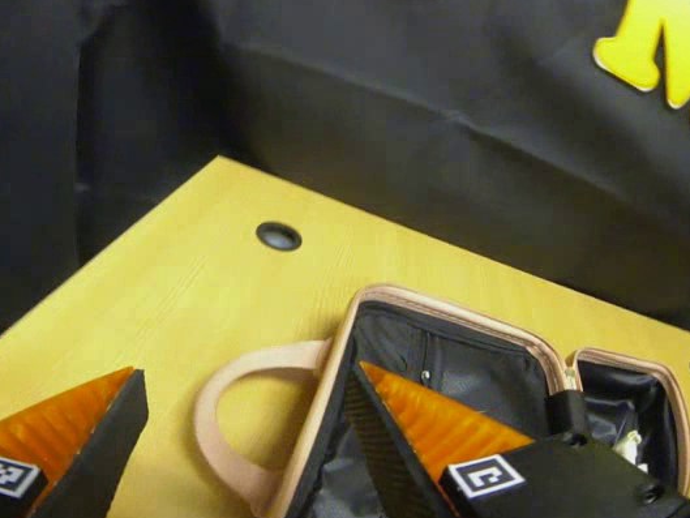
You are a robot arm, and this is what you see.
straight-line distance the surface at (x=347, y=125) to the surface at (x=514, y=257):
333 mm
viewer distance to the surface at (x=514, y=257):
596 mm
estimated depth of the surface at (x=359, y=240):
490 mm
range to the surface at (x=9, y=201):
400 mm
sensor-to-surface at (x=347, y=125) distance:
498 mm
estimated depth of the surface at (x=341, y=77):
460 mm
measured depth of the surface at (x=359, y=182):
544 mm
